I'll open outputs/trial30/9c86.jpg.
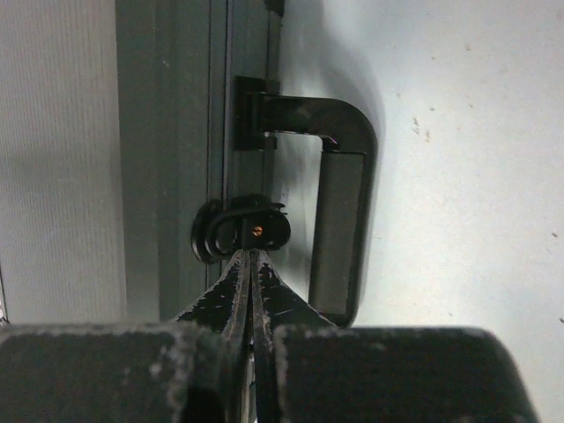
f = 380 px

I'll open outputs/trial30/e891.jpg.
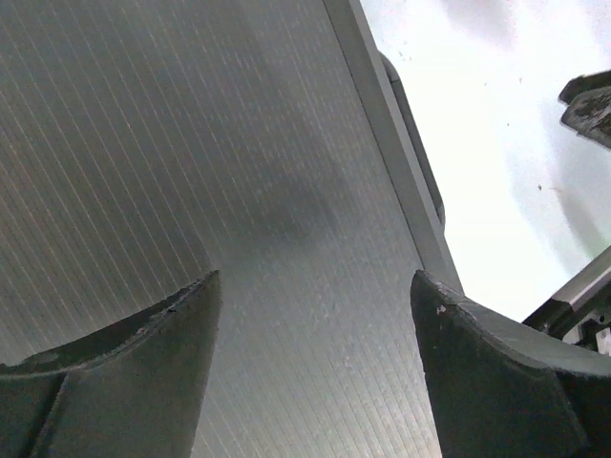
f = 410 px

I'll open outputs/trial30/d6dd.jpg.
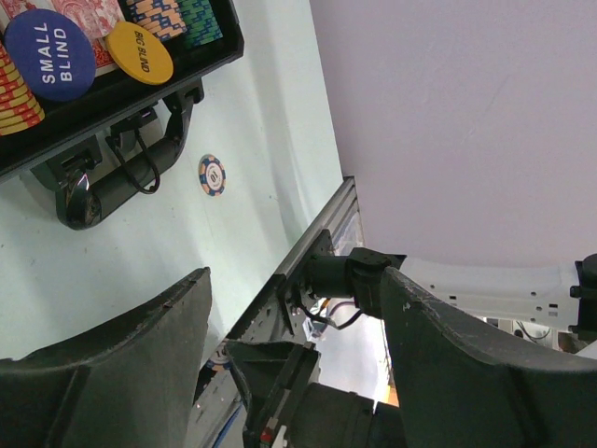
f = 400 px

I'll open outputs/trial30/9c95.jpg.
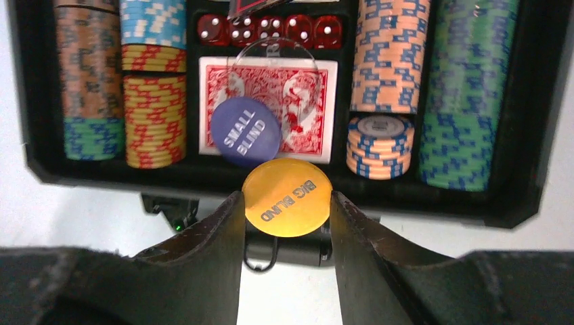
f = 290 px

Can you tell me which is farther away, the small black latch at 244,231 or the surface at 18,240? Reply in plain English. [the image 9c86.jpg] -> The surface at 18,240 lies farther out.
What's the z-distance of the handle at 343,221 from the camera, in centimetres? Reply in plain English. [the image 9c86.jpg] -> Depth: 19.6 cm.
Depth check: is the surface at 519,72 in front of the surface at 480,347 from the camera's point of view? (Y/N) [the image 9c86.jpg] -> N
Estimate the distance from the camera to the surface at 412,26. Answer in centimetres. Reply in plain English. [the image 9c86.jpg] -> Roughly 17.7 cm.
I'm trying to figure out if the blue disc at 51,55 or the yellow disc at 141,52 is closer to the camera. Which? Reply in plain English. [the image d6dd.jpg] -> The blue disc, I think.
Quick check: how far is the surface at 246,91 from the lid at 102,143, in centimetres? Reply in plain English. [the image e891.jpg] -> Around 5.2 cm, point to point.
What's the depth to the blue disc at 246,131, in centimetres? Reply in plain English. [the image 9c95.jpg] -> Depth: 18.2 cm.
